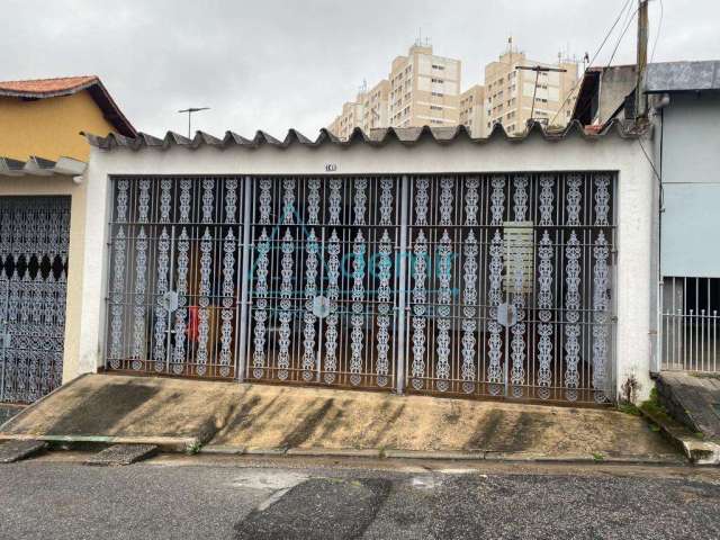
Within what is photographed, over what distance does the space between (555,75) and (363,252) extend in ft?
211

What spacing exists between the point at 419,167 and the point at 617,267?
239 centimetres

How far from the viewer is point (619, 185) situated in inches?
234

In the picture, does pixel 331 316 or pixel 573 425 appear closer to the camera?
pixel 573 425

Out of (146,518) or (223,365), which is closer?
(146,518)

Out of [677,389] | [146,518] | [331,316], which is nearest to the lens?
[146,518]

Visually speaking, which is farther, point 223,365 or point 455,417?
point 223,365

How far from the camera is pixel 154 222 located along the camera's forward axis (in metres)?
6.98

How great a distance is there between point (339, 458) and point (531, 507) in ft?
6.33

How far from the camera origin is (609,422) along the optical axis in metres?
5.50

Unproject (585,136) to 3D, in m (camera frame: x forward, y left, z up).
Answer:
(5.88, -2.39, 1.41)

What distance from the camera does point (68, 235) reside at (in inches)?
283

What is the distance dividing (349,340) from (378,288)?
87 centimetres

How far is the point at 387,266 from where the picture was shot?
6.42 m

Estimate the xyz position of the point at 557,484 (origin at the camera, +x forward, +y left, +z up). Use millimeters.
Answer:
(4129, -1466, -1591)

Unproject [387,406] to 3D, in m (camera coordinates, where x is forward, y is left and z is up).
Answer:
(5.96, -0.30, -1.47)

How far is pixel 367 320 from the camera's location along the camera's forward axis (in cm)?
642

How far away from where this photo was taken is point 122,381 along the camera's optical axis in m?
6.66

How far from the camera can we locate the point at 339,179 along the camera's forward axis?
662 cm

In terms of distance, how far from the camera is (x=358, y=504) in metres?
3.74

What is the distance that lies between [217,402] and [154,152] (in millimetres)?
3175

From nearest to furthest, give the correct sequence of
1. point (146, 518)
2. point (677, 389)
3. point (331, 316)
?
1. point (146, 518)
2. point (677, 389)
3. point (331, 316)

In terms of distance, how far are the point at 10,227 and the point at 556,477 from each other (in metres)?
7.24
